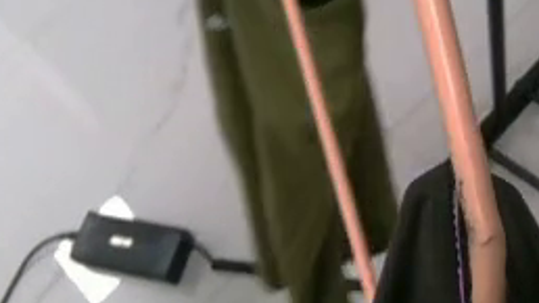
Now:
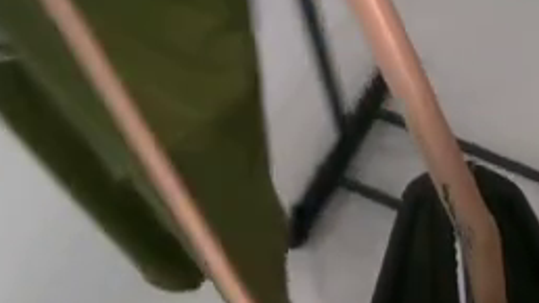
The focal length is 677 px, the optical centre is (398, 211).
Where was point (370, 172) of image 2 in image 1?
[515, 148]
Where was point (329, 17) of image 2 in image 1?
[507, 3]
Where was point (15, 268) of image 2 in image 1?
[197, 172]
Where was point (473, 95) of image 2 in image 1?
out of view
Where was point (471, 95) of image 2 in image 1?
out of view
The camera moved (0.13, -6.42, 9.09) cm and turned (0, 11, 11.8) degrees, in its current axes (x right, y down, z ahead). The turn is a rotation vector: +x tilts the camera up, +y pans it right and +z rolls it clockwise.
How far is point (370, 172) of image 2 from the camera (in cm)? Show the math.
Match in image 1: (515, 148)
Lens distortion: small
Corrected for the turn = (515, 148) rotated by (0, -11, -11.8) degrees = (370, 140)
Shift in y = 140 - 172 = -32 px
Pixels from centre = 140 - 211 = -71 px
Depth = (focal length · move down - pixels from centre · move ahead) / shift = (677 · (-6.42) - (-71) · 9.09) / (-32) = (-4346.34 - (-645.39)) / (-32) = -3700.95 / (-32) = 115.7 cm
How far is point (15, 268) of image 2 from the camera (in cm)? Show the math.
Match in image 1: (197, 172)
Lens distortion: small
Corrected for the turn = (197, 172) rotated by (0, -11, -11.8) degrees = (42, 228)
Shift in y = 228 - 268 = -40 px
Pixels from centre = 228 - 211 = 17 px
Depth = (focal length · move down - pixels from centre · move ahead) / shift = (677 · (-6.42) - 17 · 9.09) / (-40) = (-4346.34 - 154.53) / (-40) = -4500.87 / (-40) = 112.5 cm
